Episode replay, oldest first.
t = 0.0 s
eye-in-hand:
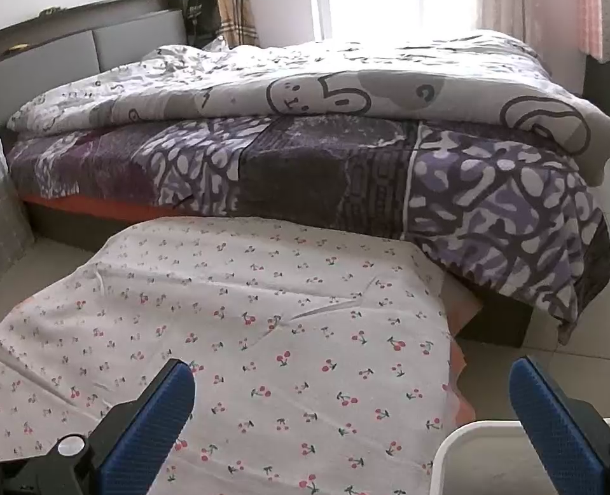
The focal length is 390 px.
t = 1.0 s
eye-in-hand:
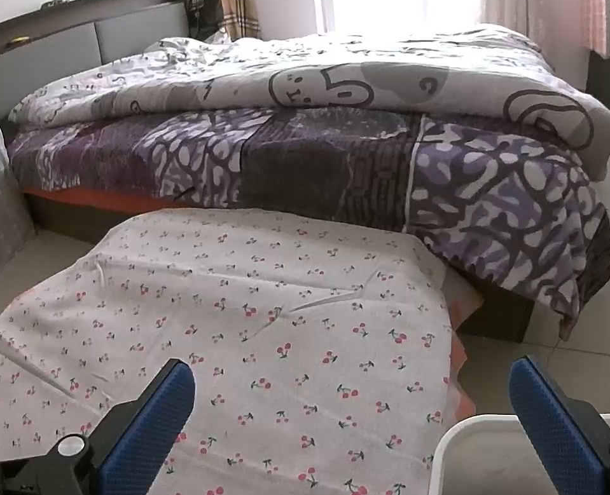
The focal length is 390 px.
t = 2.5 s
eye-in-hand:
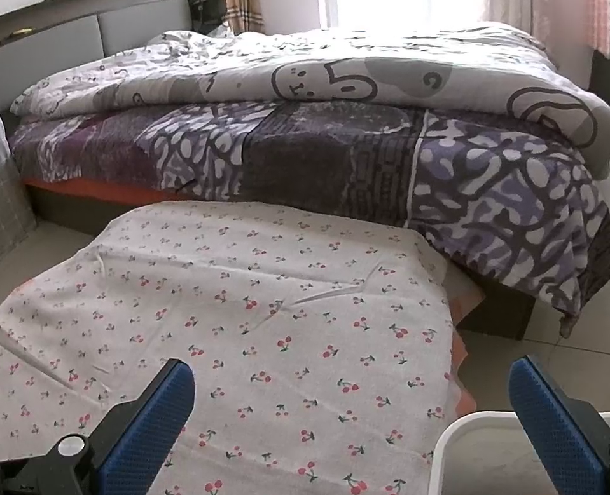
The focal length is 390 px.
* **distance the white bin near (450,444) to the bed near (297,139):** 45.6 centimetres.
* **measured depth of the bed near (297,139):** 56.8 centimetres.
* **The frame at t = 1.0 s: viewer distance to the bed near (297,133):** 59.6 centimetres.
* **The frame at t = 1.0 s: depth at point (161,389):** 9.6 centimetres.
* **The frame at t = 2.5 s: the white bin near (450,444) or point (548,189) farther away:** Point (548,189).
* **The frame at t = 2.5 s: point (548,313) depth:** 65.3 centimetres.
